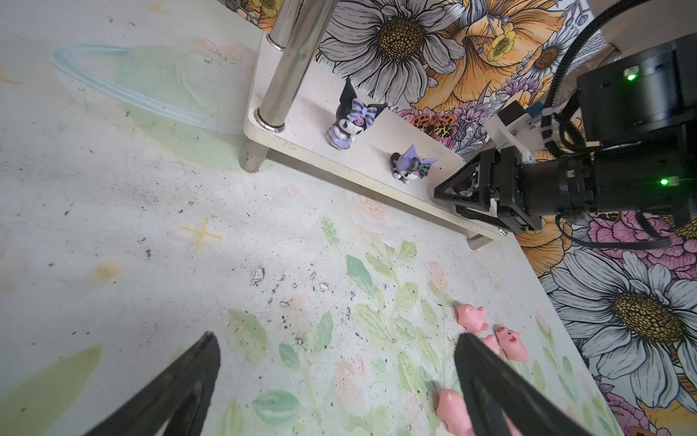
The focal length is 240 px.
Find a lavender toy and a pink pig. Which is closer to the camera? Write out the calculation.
Lavender toy: pixel (357, 115), depth ~ 24.4 cm
Pink pig: pixel (470, 315), depth ~ 34.6 cm
Compare the depths: 24.4 < 34.6
Answer: lavender toy
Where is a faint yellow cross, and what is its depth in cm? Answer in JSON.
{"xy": [199, 232], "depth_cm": 21.4}
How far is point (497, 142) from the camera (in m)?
0.321
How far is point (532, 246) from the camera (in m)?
0.745
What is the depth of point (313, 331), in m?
0.227
